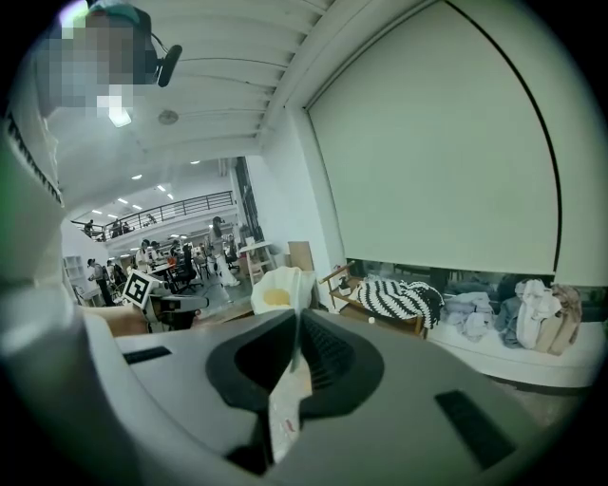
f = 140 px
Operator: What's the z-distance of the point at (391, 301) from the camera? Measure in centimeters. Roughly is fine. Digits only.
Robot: 65
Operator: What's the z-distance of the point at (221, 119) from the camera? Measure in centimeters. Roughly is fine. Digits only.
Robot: 149
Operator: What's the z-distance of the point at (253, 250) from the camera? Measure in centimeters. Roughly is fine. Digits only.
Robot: 240
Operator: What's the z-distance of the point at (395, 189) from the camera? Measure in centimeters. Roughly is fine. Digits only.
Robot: 92
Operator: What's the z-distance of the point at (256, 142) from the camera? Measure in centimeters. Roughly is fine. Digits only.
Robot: 219
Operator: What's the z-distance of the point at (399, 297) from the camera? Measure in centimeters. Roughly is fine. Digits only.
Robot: 64
